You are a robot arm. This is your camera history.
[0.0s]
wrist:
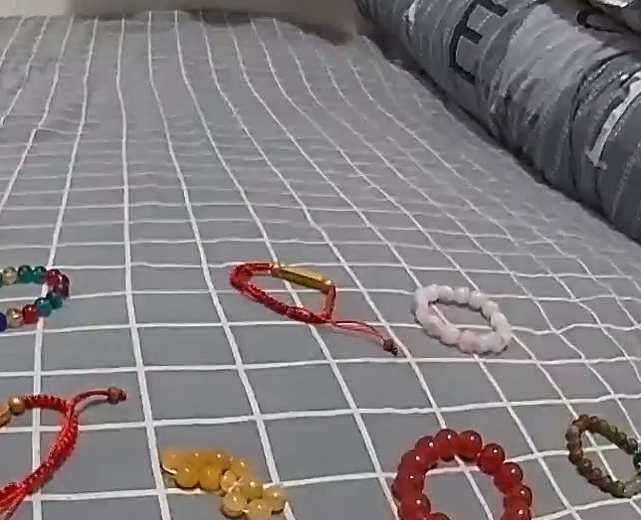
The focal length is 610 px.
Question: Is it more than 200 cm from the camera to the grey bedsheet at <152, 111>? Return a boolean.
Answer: False

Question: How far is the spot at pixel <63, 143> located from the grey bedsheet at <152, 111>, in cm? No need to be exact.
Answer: 17

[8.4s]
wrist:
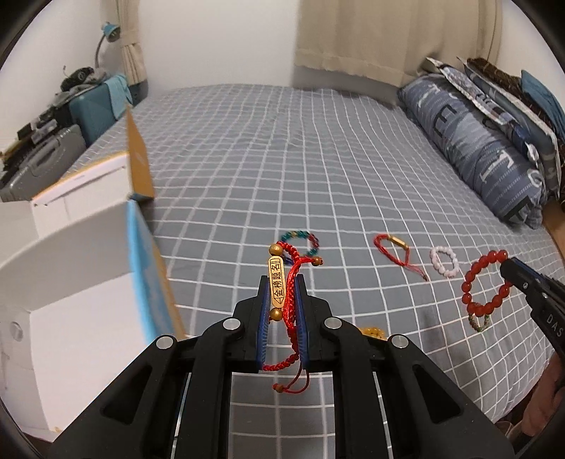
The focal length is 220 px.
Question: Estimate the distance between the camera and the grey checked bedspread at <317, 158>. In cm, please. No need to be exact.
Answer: 54

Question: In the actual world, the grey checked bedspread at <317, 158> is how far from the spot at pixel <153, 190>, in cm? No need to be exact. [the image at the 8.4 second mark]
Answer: 40

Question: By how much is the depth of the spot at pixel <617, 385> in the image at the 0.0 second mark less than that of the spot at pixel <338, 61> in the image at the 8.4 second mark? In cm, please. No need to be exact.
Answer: 36

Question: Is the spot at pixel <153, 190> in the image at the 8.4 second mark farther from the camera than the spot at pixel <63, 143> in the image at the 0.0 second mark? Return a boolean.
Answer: False

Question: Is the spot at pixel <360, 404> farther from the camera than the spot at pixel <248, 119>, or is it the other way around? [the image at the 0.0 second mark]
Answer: spot at pixel <248, 119>

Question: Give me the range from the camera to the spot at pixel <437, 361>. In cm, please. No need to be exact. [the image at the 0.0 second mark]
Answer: 35

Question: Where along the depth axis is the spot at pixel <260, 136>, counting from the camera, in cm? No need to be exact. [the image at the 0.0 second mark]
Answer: 72

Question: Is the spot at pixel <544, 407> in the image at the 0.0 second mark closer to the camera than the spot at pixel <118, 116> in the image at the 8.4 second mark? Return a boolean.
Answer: True

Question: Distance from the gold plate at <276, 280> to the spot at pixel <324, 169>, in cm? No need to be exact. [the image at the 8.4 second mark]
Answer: 44

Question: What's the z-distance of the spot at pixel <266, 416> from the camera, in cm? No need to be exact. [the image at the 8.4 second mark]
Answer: 17

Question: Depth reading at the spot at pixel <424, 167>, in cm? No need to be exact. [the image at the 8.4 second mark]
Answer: 59

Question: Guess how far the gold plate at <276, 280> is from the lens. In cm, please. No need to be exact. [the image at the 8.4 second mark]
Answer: 12

